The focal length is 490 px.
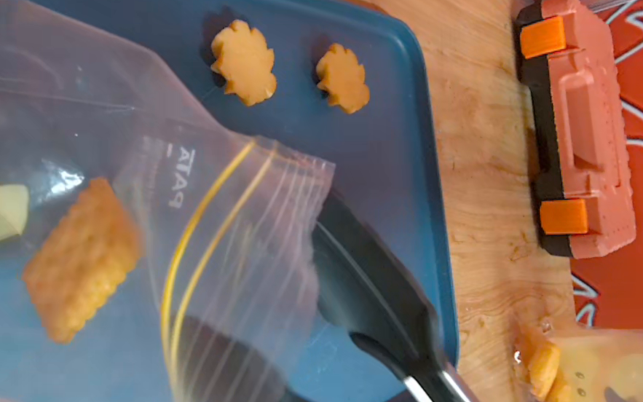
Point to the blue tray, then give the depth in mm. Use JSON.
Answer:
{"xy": [391, 146], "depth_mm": 403}

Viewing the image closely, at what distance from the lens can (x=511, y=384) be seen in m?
0.543

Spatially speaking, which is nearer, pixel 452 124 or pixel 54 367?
pixel 54 367

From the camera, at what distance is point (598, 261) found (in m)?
0.781

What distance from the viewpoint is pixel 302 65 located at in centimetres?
32.5

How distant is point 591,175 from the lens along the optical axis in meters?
0.609

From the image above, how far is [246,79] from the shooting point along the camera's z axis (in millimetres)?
267

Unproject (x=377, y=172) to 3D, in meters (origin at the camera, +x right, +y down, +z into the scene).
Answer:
(0.036, -0.020, 0.383)

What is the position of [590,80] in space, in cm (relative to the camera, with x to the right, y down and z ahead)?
(28.2, -12.6, 63.8)

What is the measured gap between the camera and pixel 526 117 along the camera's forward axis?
652 millimetres

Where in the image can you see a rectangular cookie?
[83, 259]

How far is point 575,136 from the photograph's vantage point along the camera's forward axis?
24.73 inches

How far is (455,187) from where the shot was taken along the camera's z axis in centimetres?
48.9

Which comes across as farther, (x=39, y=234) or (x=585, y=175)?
(x=585, y=175)

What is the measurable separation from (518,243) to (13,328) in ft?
1.733

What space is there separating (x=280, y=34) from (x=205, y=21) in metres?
0.062

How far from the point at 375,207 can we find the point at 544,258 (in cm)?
34.2

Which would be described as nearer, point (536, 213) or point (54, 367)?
point (54, 367)

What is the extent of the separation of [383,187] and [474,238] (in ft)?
0.525
